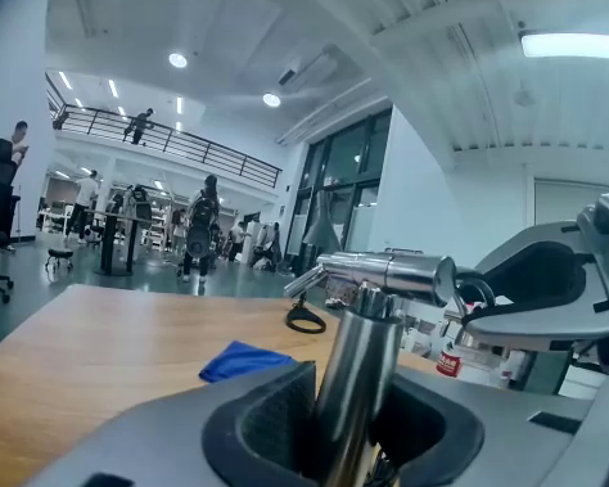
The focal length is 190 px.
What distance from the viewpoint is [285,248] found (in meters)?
5.686

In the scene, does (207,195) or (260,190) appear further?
(260,190)

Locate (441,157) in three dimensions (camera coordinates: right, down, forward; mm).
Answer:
(1764, -1222, 2126)

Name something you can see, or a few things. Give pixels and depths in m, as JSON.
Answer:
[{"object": "chrome crosspiece", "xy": [386, 275], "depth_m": 0.063}]

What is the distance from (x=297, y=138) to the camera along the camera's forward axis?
222.42 inches

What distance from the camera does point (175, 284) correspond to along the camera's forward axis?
245.6 cm

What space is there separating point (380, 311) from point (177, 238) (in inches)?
210.68

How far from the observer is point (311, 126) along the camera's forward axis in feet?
16.538

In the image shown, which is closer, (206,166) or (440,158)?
(440,158)

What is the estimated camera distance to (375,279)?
67 millimetres

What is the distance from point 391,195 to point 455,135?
137.4cm

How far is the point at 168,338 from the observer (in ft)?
1.278

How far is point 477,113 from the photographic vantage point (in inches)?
56.86

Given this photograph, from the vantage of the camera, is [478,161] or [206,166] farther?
[206,166]

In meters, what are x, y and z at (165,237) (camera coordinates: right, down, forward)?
(-3.622, -0.244, 4.679)

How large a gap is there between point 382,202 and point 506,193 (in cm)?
192.3

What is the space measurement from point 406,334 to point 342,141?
4674mm

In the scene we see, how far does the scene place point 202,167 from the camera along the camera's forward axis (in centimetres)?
510.3
